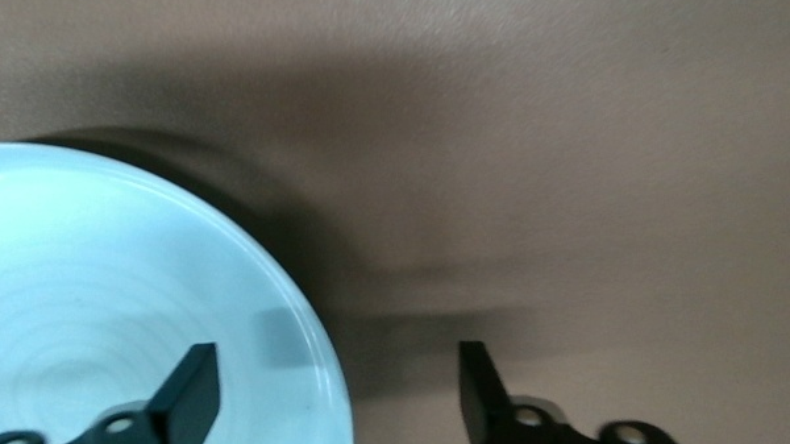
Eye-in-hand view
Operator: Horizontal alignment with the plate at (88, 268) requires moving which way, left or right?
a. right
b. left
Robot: b.
